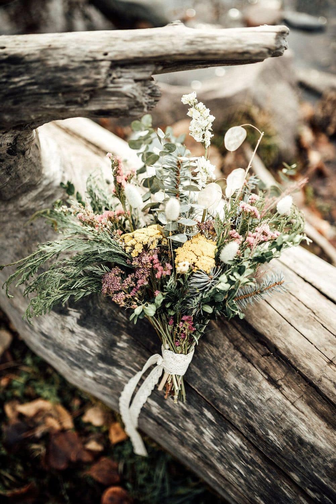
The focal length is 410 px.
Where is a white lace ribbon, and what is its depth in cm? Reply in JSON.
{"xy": [146, 390], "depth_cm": 63.0}
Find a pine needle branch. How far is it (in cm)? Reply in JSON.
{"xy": [260, 290], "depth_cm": 52.6}
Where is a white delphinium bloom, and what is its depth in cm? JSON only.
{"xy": [199, 119], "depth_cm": 49.2}
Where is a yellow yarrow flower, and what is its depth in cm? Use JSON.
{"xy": [143, 240], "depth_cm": 50.1}
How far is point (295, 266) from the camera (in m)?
0.68
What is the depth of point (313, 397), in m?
0.57
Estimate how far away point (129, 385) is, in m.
0.65
